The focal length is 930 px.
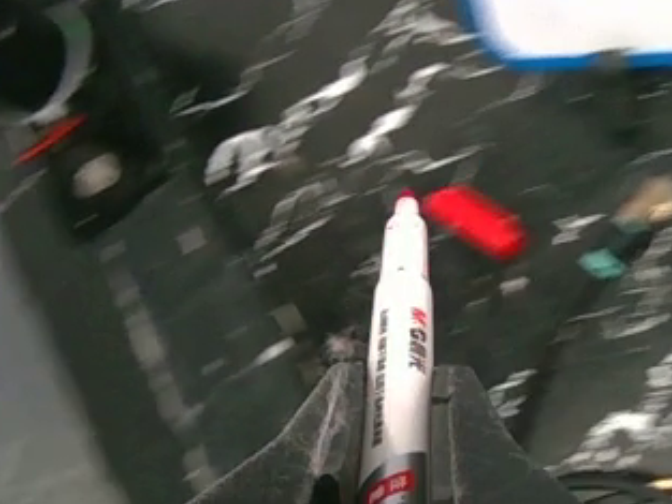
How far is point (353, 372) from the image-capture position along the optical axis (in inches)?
5.49

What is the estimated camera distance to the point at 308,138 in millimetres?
445

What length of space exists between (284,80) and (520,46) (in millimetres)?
136

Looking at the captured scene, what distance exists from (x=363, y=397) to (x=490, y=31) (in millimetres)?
266

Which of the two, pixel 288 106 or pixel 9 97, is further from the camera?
pixel 9 97

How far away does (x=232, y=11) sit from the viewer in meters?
0.48

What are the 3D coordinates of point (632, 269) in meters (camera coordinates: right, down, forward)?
(0.116, 0.007, 0.353)

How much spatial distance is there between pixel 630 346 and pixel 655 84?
10.6cm

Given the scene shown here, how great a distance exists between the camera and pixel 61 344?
50.1cm

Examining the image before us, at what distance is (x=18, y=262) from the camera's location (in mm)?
529

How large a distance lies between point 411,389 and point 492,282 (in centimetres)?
26.1

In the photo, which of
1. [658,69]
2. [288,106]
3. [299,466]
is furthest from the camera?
[288,106]

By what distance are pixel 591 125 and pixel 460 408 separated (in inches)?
11.03

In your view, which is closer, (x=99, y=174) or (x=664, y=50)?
(x=664, y=50)

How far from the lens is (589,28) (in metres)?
0.34

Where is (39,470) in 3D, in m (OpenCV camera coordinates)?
(-0.149, 0.112, 0.492)

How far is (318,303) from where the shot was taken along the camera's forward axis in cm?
42.5

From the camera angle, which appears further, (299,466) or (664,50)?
(664,50)

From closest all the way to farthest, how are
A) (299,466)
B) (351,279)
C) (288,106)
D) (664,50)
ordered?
(299,466), (664,50), (351,279), (288,106)

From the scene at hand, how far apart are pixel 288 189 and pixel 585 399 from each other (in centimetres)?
17.3

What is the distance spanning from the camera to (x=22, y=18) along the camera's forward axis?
486 millimetres

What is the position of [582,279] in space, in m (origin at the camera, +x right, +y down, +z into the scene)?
(0.099, 0.011, 0.362)

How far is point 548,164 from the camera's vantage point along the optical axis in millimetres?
380
